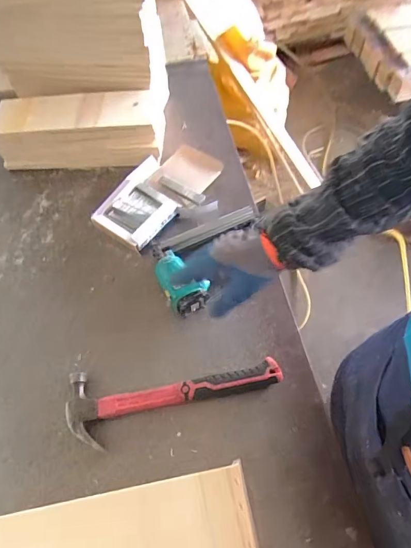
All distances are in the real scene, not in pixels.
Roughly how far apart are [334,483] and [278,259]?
33.8cm

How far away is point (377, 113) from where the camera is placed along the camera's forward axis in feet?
6.898

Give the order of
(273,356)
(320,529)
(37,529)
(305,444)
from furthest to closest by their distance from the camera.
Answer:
(273,356)
(305,444)
(320,529)
(37,529)

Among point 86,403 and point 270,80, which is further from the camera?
point 270,80

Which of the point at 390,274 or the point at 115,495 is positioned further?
the point at 390,274

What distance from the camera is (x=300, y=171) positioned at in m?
1.963

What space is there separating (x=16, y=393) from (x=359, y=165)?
0.612m

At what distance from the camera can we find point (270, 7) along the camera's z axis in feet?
7.601

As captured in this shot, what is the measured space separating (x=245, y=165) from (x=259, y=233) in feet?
4.688

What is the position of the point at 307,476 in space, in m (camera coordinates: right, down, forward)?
(0.146, 0.290, 0.557)

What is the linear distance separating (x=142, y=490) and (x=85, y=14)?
2.774 feet

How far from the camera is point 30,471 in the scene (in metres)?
0.575

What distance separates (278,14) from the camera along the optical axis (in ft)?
7.643

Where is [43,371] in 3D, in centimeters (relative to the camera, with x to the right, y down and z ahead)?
(-26.9, 16.1, 65.0)

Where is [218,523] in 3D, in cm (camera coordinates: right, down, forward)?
(1.1, 22.3, 34.7)

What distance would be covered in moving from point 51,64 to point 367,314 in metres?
1.251

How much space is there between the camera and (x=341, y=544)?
1.686 ft

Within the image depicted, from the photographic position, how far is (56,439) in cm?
59.1

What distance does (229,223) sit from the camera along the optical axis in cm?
75.6

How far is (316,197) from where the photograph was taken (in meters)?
0.493

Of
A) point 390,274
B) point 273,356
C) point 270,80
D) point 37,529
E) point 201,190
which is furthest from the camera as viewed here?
point 270,80

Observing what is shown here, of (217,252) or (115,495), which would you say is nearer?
(115,495)

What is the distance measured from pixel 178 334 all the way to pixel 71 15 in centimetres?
66.1
